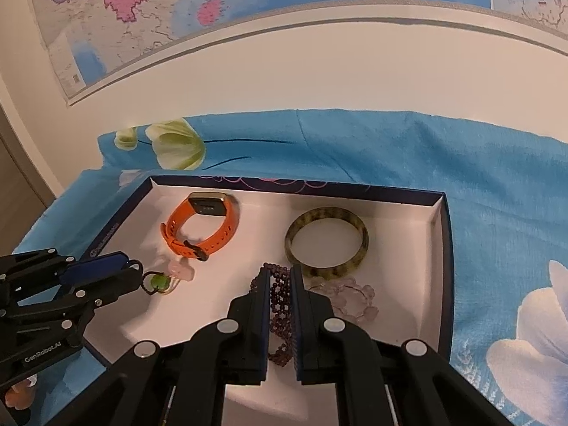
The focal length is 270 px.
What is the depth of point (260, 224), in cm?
22.5
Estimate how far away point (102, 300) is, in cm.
13.7
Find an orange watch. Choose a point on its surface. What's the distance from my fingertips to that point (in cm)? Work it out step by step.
Where the fingertips would meet: pixel (279, 282), depth ~ 12.9 cm
Orange watch: pixel (200, 202), depth ~ 23.9 cm
Ahead = object depth - fingertip depth = 23.9 - 12.9 = 11.0 cm
Right of the fingertips ~ -7.3 cm
Down from the fingertips ~ -4.3 cm
Straight-line distance = sqrt(ahead**2 + right**2 + down**2) = sqrt(11.0**2 + (-7.3)**2 + (-4.3)**2) = 13.9 cm
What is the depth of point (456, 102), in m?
0.195
